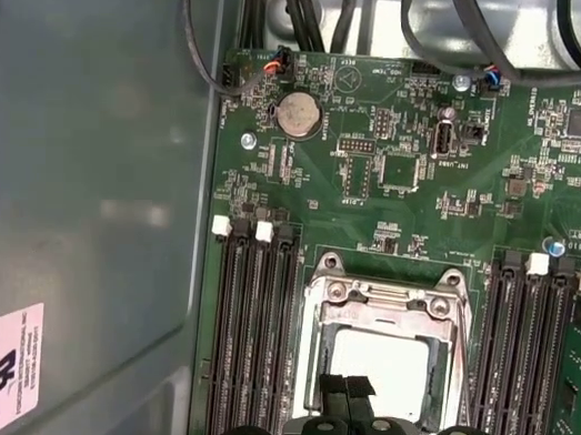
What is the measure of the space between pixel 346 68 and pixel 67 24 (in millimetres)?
119

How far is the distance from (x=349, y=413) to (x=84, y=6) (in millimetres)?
136

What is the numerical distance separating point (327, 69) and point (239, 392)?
16.1 cm

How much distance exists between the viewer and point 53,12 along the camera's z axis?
113mm

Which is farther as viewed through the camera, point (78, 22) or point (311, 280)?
point (311, 280)

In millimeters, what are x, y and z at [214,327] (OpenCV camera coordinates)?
(-37, 54, 219)

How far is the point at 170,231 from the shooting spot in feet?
0.623

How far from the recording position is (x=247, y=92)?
211mm

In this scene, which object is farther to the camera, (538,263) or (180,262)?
(180,262)

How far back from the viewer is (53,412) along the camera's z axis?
0.437 ft

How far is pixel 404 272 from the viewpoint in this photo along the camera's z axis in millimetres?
200

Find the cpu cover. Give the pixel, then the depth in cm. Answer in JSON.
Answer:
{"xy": [384, 307], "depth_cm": 19.7}

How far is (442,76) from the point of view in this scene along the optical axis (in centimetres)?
19.0

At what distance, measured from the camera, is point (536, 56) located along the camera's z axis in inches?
7.60

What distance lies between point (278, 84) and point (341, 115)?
0.034m

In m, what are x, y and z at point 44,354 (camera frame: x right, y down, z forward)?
(-0.069, 0.038, 0.126)

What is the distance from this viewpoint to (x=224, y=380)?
0.728 feet

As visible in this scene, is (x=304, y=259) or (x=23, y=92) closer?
(x=23, y=92)
